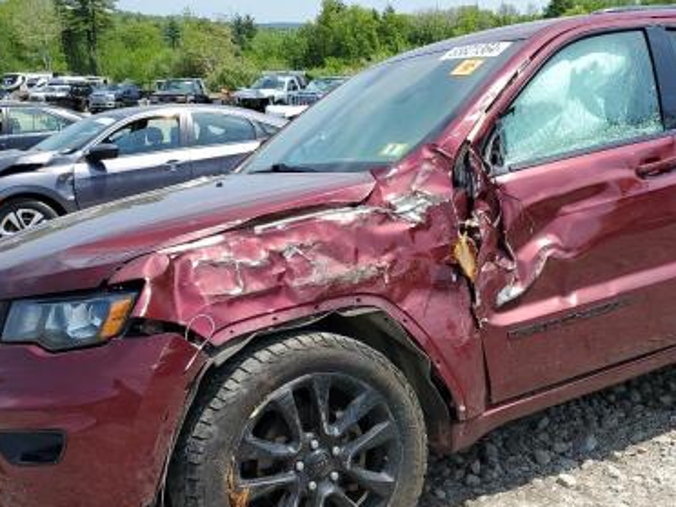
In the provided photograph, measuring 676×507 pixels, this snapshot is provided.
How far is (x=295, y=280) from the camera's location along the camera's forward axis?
2.82 metres

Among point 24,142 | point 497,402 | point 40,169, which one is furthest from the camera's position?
point 24,142

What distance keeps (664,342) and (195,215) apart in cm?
196

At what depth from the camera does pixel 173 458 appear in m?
2.73

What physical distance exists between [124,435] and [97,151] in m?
6.72

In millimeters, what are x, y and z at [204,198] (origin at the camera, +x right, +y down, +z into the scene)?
(-468, -190, 3306)

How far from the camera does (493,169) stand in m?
3.23

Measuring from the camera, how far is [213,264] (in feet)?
9.04

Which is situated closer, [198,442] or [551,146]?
[198,442]

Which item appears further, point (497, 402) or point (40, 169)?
point (40, 169)

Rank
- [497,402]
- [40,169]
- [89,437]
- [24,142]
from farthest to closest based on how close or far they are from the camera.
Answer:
[24,142] > [40,169] > [497,402] > [89,437]

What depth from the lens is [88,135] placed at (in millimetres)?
9826

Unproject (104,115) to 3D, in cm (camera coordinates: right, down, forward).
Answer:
(-246, -145, 1009)

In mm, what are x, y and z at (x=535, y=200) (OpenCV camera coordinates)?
(706, -190, 3250)

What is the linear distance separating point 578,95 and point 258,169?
1343 mm

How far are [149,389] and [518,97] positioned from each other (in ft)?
5.61

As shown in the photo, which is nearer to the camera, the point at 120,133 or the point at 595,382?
the point at 595,382

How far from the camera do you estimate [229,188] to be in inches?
138

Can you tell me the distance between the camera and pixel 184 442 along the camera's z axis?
8.90 feet

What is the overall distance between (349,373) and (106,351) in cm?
73

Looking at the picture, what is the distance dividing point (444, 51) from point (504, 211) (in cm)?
99

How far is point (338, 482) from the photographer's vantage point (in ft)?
9.56

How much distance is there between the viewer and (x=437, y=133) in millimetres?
3244
